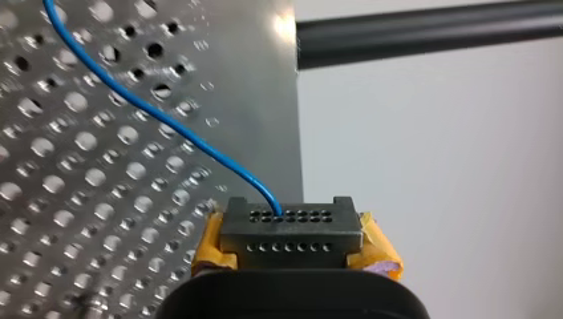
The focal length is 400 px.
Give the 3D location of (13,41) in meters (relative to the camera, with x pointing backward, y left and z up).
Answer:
(-0.179, 0.120, 0.058)

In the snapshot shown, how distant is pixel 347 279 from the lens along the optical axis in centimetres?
8.1

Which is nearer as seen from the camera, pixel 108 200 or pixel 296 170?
pixel 108 200

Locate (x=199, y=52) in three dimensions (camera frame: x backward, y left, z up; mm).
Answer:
(-201, 42, 59)

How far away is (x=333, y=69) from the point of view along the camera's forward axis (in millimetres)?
315

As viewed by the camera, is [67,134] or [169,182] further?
[169,182]

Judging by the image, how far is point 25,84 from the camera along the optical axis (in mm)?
185

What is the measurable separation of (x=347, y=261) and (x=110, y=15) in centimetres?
15.5

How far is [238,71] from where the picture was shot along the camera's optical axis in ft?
0.69

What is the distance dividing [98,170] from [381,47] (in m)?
0.18

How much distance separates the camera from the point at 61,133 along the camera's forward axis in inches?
7.75

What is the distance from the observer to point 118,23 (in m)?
0.19

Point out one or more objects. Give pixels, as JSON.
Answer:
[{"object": "cable", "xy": [170, 122]}]

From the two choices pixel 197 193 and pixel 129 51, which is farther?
pixel 197 193

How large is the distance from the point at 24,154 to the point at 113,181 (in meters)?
0.04

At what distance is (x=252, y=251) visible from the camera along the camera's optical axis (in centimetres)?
11.6

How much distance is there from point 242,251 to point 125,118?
0.12m

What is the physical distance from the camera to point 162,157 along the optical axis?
0.702 feet
